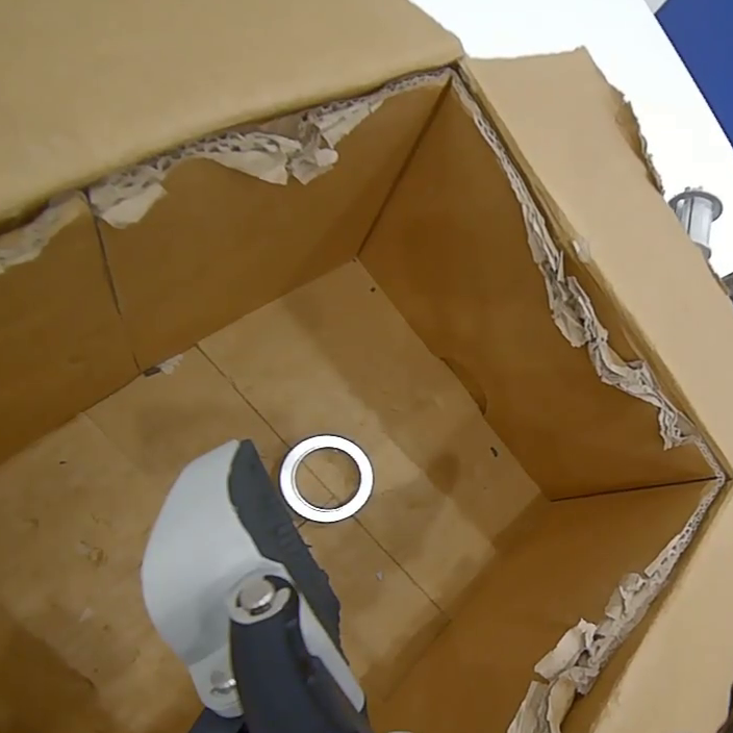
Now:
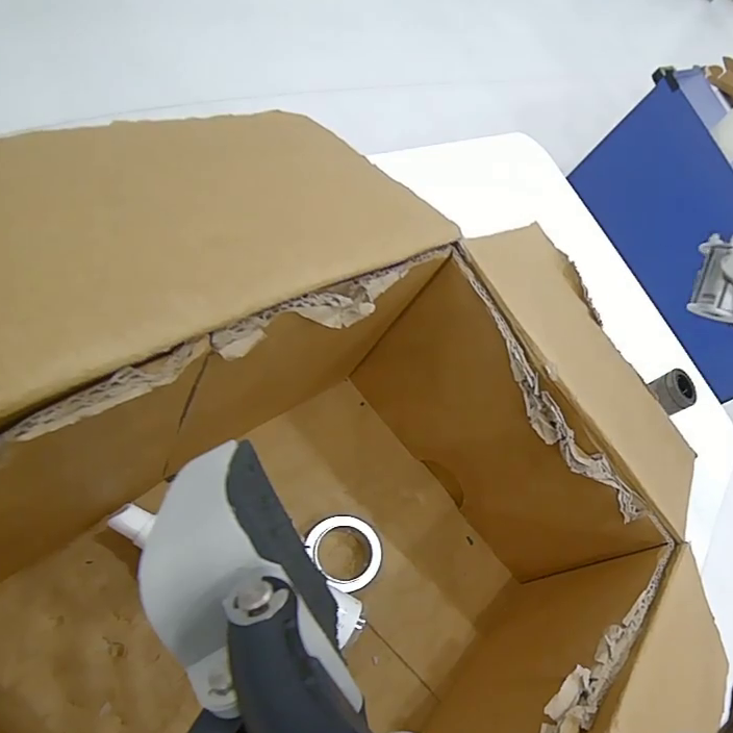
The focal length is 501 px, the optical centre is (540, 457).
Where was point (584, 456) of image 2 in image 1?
[619, 363]
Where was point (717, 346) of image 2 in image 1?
out of view
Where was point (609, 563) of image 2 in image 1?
[645, 492]
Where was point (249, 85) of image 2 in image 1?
out of view
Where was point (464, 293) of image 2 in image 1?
[469, 138]
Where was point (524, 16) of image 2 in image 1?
out of view
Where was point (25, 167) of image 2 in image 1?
out of view
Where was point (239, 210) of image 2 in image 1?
[140, 21]
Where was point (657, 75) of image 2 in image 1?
out of view
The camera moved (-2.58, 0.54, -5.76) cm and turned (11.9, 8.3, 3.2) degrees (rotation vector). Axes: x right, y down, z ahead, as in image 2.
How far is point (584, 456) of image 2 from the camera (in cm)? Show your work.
In image 1: (619, 363)
Lens distortion: small
Corrected for the turn = (619, 363) rotated by (-11.9, -8.3, -3.2) degrees = (543, 467)
Shift in x = 543 - 584 = -41 px
Pixels from centre = 543 - 540 = 3 px
Depth = (focal length × move right - pixels from centre × move ahead) / shift = (501 × (-2.58) - 3 × (-5.76)) / (-41) = (-1292.58 - (-17.28)) / (-41) = -1275.3 / (-41) = 31.1 cm
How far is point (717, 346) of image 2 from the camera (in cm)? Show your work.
In image 1: out of view, so can't triangulate
Depth by eye ≈ 110.1 cm
